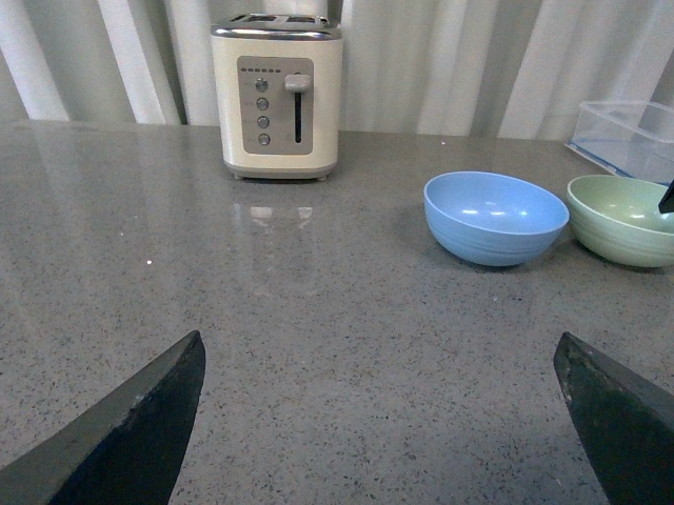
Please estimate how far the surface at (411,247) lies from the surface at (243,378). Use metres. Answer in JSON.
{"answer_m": 0.220}
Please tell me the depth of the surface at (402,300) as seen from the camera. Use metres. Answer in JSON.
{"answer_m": 0.353}
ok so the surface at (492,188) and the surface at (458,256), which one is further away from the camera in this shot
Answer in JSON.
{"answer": "surface at (492,188)"}
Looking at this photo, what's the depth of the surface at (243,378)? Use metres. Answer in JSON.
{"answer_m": 0.276}
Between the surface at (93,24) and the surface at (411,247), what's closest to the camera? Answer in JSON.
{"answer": "surface at (411,247)"}
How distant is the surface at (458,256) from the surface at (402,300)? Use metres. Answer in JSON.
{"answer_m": 0.077}
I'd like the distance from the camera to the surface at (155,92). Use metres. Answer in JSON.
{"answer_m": 0.721}
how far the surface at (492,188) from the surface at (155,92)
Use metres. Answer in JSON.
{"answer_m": 0.592}
